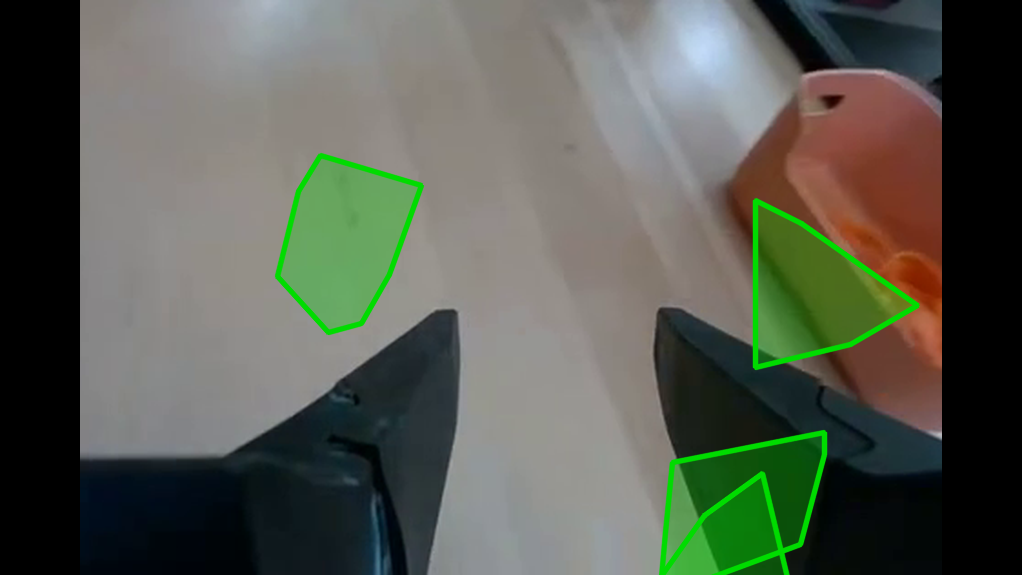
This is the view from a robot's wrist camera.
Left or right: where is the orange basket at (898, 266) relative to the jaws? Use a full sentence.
Measured against the claw, the orange basket at (898, 266) lies right.
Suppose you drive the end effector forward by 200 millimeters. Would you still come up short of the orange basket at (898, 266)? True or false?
False
